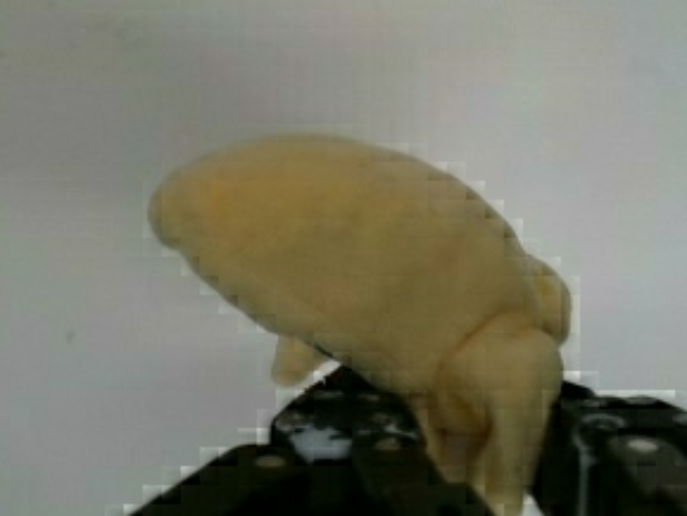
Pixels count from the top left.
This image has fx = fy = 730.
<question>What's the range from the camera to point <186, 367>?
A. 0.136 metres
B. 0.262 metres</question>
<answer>B</answer>
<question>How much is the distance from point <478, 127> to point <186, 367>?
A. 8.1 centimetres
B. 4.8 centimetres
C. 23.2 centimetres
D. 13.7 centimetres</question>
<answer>D</answer>
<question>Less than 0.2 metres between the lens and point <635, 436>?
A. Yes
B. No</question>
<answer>A</answer>
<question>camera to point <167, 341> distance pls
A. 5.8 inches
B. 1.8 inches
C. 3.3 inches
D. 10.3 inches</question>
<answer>D</answer>
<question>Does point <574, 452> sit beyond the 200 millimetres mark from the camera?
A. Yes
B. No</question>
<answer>B</answer>
